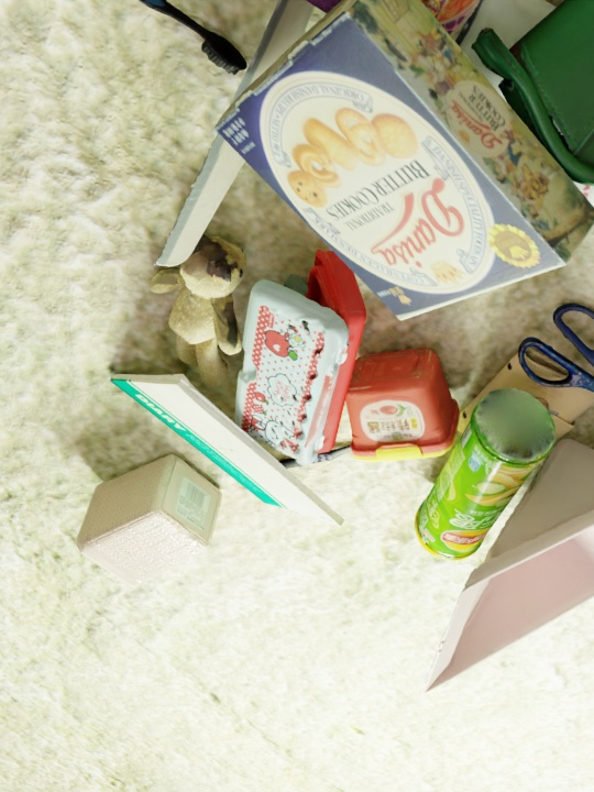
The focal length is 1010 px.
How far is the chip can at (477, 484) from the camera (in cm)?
89.8
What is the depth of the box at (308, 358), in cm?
81.0
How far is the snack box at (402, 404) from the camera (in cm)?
86.6
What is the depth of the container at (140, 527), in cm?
102.4
